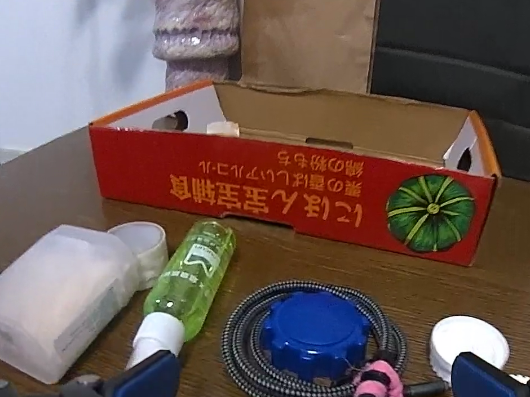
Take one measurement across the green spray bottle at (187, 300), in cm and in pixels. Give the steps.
Real size ≈ 3.1 cm
Edges: (153, 286), (209, 310)
Size in the image = √((209 − 153)² + (310 − 286)²) = 61 px
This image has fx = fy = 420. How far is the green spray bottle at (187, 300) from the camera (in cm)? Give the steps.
Distance = focal length × real size / size in the image = 420 × 3.1 / 61 = 21.3 cm
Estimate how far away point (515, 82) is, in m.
0.415
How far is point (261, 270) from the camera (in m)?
0.272
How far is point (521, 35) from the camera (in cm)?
38.6
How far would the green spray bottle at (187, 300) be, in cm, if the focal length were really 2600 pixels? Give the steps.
Distance = focal length × real size / size in the image = 2600 × 3.1 / 61 = 132.1 cm
